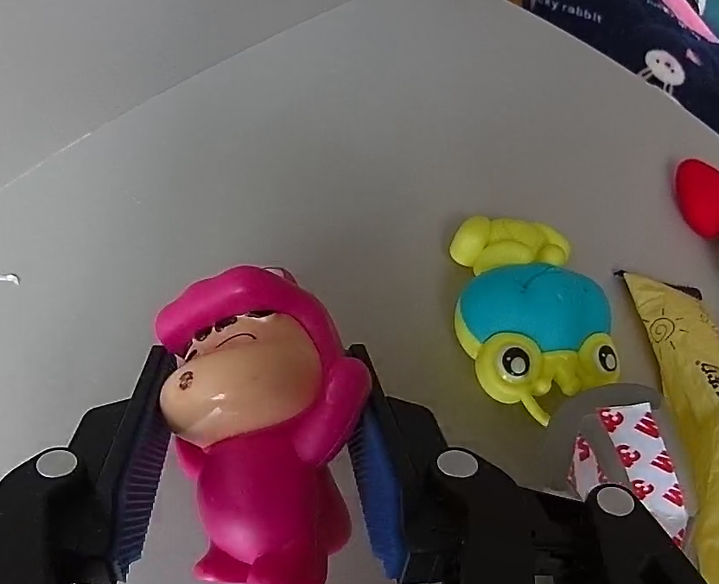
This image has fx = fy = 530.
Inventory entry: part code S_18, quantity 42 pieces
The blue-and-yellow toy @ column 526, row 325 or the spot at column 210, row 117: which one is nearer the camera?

blue-and-yellow toy @ column 526, row 325

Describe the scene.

A black gripper is around a pink toy figure with a tan face on a grey surface. To the right lie a blue and yellow toy with big eyes, a yellow packet and a piece with red and white printing. A red object and a dark blue item with a white rabbit design are at the right edge.

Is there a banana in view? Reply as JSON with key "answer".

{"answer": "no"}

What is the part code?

S_18

